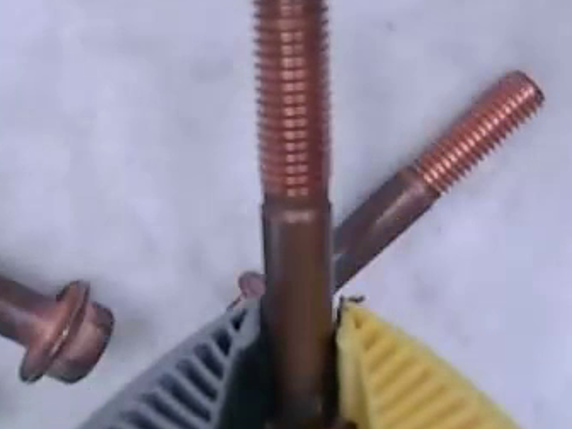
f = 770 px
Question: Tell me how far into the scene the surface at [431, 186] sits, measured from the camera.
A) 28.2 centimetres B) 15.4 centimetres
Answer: B

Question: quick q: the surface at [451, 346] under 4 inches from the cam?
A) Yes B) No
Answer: B

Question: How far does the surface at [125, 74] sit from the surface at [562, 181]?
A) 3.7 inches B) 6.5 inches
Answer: A

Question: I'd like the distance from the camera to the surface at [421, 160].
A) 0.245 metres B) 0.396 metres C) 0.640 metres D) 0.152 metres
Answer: D

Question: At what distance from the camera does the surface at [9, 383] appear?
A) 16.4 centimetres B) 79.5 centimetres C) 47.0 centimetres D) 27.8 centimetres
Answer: A

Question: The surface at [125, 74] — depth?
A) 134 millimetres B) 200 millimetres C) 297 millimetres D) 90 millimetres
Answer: A

